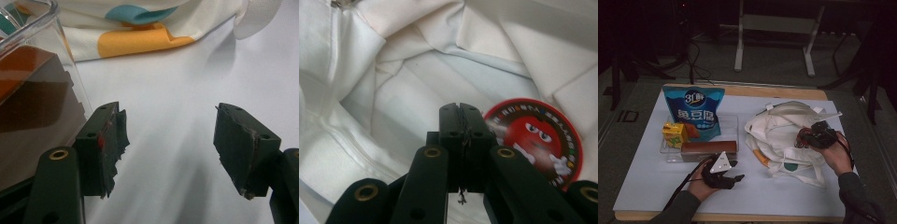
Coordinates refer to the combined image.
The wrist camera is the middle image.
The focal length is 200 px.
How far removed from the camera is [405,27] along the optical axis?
21.9cm

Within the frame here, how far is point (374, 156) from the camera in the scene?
11.5 centimetres

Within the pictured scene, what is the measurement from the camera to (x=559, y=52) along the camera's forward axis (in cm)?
18.3

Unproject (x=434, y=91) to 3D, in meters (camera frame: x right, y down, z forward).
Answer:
(-0.016, -0.023, 0.222)

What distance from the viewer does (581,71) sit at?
172 millimetres

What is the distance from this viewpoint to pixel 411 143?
0.200m

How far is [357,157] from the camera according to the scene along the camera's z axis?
113 millimetres

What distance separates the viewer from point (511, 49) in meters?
0.226

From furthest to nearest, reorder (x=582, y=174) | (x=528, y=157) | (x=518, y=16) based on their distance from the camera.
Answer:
(x=518, y=16)
(x=582, y=174)
(x=528, y=157)

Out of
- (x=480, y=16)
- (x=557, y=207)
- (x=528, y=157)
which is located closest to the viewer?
(x=557, y=207)

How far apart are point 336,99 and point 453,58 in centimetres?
13.5

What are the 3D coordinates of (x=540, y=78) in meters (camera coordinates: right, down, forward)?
(0.083, -0.030, 0.189)

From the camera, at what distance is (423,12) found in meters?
0.196

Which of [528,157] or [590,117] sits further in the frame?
[590,117]

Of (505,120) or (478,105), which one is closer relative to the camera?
(505,120)

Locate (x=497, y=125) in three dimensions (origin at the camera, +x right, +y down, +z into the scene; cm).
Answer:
(3.1, 0.9, 13.1)

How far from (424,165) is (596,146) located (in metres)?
0.138

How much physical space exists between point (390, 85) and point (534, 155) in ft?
0.531

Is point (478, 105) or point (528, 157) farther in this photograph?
point (478, 105)

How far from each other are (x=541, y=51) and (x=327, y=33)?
0.609 feet

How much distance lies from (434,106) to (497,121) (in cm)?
9.6

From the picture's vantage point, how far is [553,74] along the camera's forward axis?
0.182 meters

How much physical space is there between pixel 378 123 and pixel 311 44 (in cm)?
9.3
